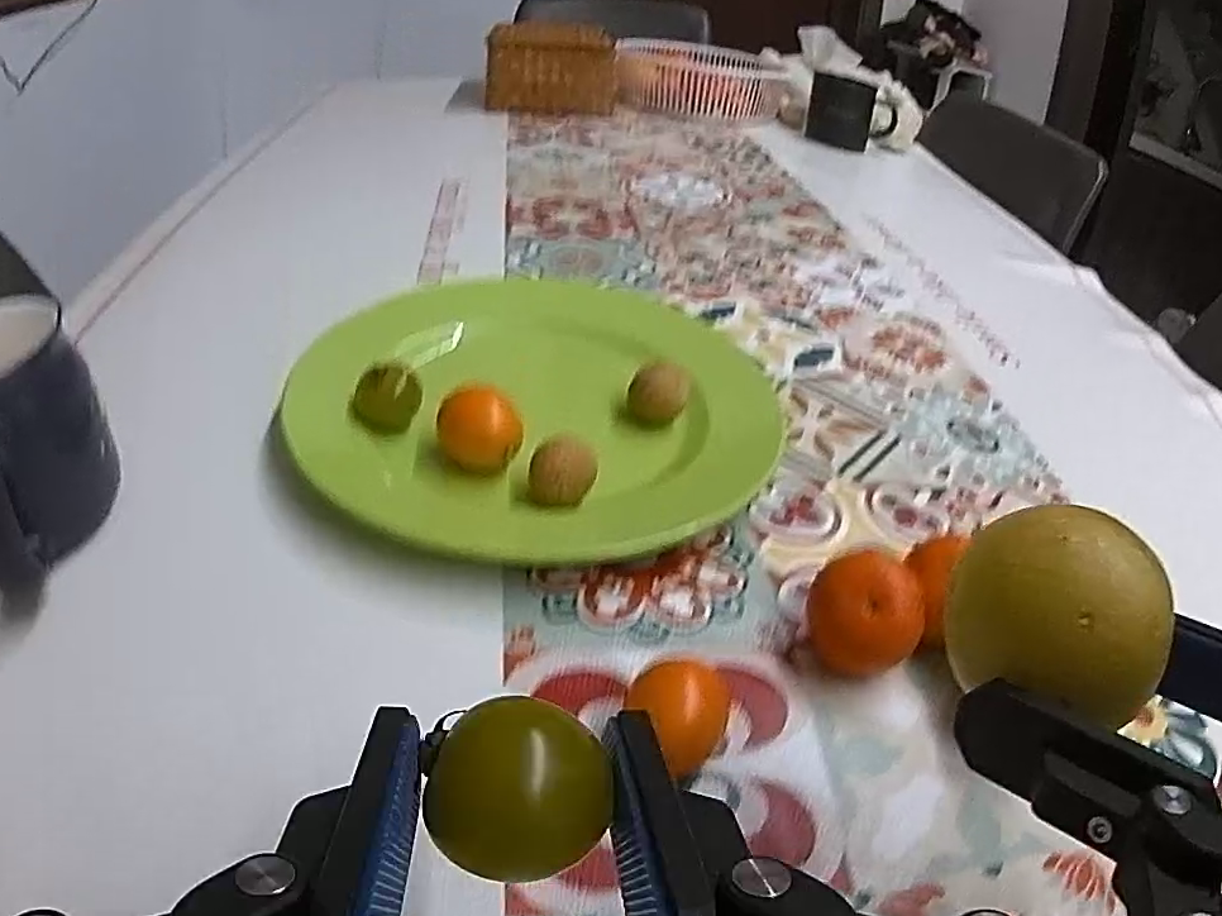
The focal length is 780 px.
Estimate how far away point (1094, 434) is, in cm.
37.5
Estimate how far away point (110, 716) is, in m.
0.228
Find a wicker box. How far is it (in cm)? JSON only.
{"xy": [536, 66], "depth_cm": 81.1}
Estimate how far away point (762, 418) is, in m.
0.325
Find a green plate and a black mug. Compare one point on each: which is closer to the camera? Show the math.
Green plate: at (566, 351), depth ≈ 38.8 cm
Black mug: at (10, 448), depth ≈ 23.7 cm
Depths: 23.7 < 38.8
Closer to the camera: black mug
